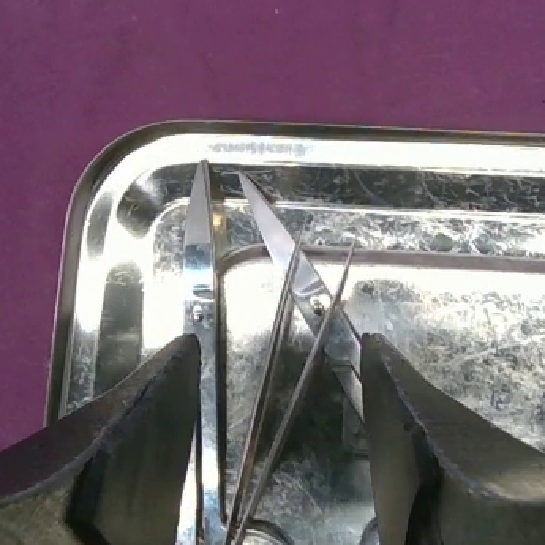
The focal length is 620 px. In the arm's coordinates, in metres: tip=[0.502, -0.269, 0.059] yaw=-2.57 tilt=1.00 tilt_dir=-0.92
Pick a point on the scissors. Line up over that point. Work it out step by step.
Scissors: pixel (308, 291)
Going straight down, the gripper lands at: (300, 342)
Error right in the image ≈ 0.002 m
Error up in the image ≈ 0.016 m
Image right, in the arm's axes = (cos(yaw), sin(yaw)) = (cos(-2.57), sin(-2.57)) = (-0.841, -0.541)
Image up, in the arm's axes = (-sin(yaw), cos(yaw)) = (0.541, -0.841)
Move = error right × image right + error up × image up = 0.002 × (-0.841, -0.541) + 0.016 × (0.541, -0.841) = (0.007, -0.015) m
Goal = tip + move = (0.502, -0.269) + (0.007, -0.015) = (0.509, -0.284) m
Distance to move = √(0.007² + (-0.015)²) = 0.017 m
Lined up already (within 0.02 m)? 0.017 < 0.02, so yes
